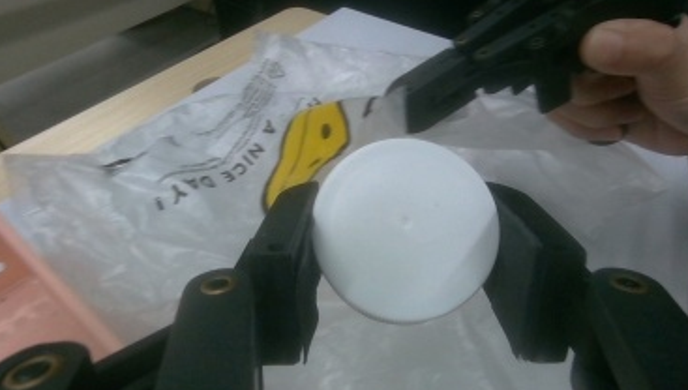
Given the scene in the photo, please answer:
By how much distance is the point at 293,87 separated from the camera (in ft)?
1.386

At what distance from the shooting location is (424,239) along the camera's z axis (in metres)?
0.075

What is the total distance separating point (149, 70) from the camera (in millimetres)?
1703

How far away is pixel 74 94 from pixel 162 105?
1398mm

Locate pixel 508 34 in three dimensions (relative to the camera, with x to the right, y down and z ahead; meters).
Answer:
(0.075, -0.073, 0.181)

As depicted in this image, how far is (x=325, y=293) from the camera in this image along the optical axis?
11.30 inches

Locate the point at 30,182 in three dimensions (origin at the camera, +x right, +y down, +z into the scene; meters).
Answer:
(-0.219, -0.009, 0.291)

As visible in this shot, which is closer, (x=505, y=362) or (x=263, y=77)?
(x=505, y=362)

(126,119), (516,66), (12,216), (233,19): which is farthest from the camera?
(233,19)

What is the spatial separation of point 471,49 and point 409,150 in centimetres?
12.9

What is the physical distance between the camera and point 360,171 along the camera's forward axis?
0.261 feet

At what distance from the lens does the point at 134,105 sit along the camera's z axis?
483 millimetres

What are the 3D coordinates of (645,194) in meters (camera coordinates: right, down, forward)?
(0.270, -0.001, 0.351)

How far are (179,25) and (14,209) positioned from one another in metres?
1.879

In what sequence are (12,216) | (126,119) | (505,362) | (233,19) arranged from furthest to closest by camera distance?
(233,19), (126,119), (12,216), (505,362)

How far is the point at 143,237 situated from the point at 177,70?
1.068 ft

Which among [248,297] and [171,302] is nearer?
[248,297]

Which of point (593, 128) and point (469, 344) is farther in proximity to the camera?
point (469, 344)

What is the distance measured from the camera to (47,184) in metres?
0.288

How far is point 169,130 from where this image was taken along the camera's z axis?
1.184ft

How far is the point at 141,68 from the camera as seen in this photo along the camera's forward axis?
1.709 m

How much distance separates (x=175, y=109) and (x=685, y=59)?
1.238ft

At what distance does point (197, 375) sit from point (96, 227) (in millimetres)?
271
